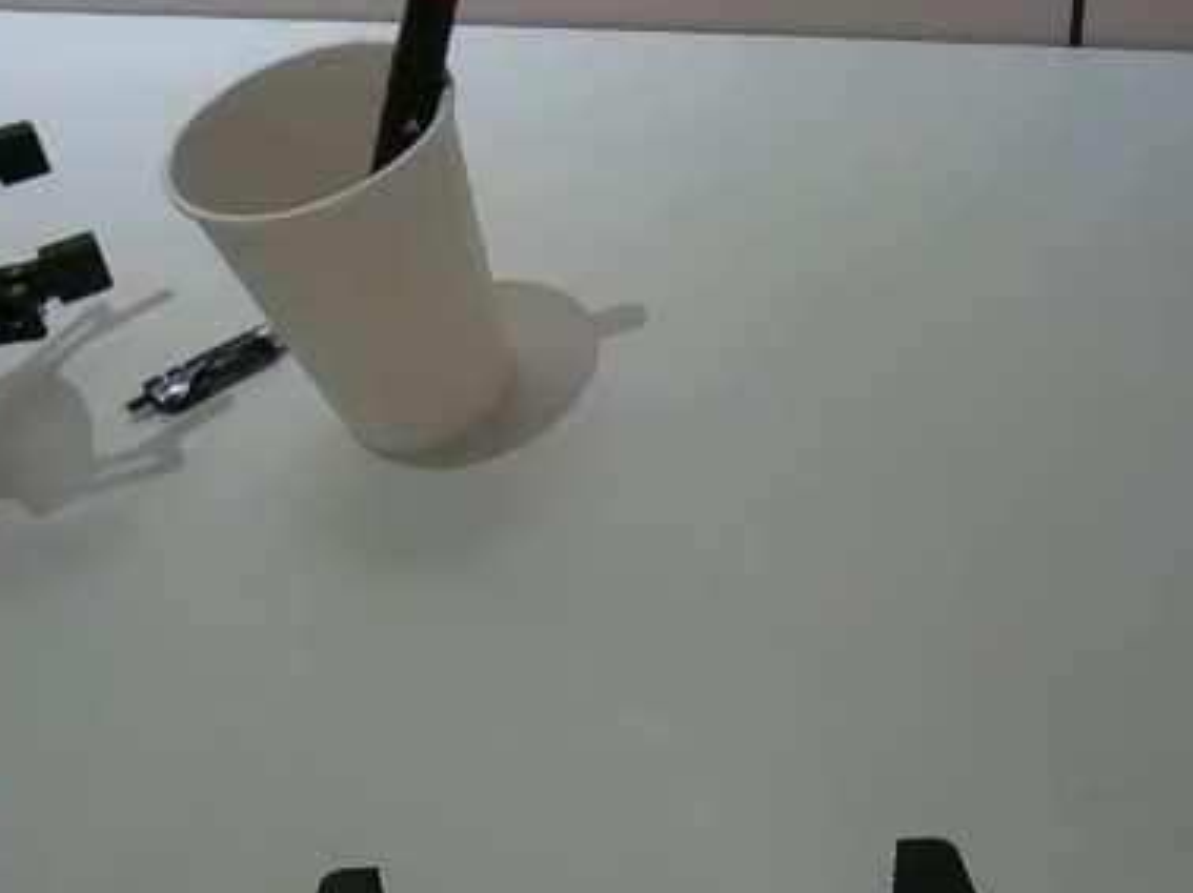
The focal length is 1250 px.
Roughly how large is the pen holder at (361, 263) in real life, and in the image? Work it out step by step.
Real size: about 12.9 cm
Edge pixels: (257, 73), (504, 393)
Size in pixels = sqrt((504 - 257)^2 + (393 - 73)^2) = 404 px
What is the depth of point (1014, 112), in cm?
48.7
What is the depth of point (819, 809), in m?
0.323
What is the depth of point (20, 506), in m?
0.460
